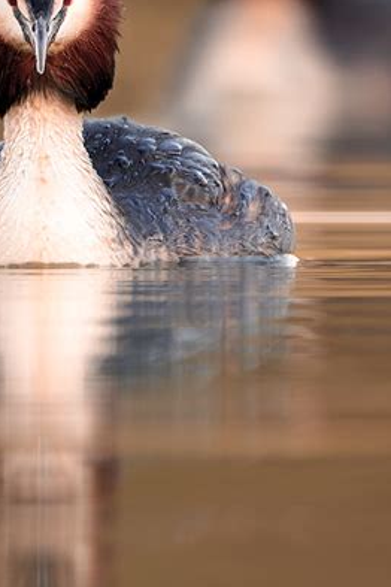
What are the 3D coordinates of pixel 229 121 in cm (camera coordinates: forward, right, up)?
(2627, 23, 120)

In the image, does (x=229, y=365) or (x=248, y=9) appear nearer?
(x=229, y=365)

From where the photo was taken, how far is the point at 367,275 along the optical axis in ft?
48.5

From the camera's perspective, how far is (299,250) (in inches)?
627

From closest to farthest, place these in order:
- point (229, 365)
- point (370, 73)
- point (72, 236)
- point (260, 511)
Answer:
point (260, 511), point (229, 365), point (72, 236), point (370, 73)

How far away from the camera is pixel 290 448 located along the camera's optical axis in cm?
1046

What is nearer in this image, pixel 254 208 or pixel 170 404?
pixel 170 404

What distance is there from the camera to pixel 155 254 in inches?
589

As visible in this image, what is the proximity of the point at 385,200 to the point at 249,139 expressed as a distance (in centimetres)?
576

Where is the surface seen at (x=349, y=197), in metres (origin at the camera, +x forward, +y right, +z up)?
(18.64, 0.77, 0.47)

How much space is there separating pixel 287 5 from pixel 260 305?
16.3m

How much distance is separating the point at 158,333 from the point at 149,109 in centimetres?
1455

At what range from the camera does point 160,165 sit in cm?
1540

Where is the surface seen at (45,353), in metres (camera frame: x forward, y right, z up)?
(12.26, -0.49, -0.19)

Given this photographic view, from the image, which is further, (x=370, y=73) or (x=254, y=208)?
(x=370, y=73)

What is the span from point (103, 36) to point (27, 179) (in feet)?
2.63

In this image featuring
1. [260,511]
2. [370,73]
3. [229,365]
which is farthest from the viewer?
[370,73]

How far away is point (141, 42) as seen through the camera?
3319 cm

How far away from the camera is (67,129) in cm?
1497

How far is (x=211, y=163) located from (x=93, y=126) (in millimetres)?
660

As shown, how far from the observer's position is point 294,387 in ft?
38.0

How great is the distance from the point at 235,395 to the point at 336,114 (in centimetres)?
1692

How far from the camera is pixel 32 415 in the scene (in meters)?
10.9
